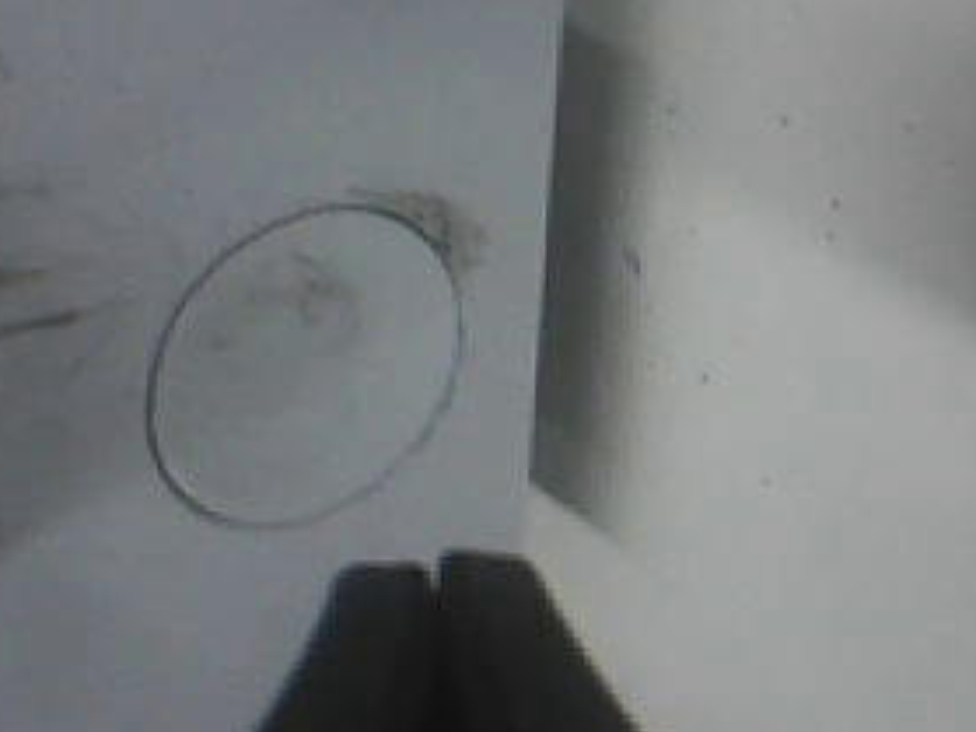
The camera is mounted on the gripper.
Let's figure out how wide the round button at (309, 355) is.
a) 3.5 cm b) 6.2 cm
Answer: a)
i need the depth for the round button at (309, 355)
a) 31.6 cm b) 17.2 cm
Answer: b)
